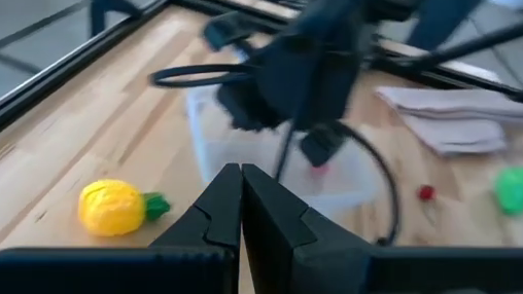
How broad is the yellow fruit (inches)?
1.8 inches
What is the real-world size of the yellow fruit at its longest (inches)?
3.2 inches
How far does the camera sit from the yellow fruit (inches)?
11.0 inches
